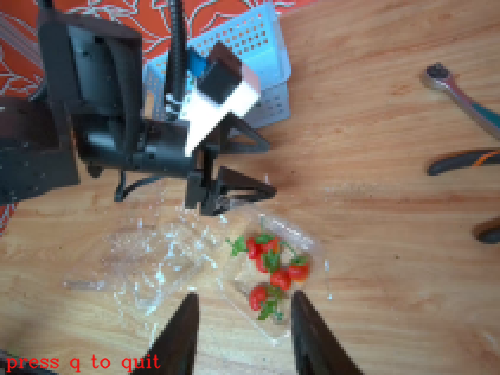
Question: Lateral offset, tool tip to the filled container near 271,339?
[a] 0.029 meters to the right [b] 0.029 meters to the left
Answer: a

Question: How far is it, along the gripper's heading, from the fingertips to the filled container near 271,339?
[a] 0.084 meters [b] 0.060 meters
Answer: a

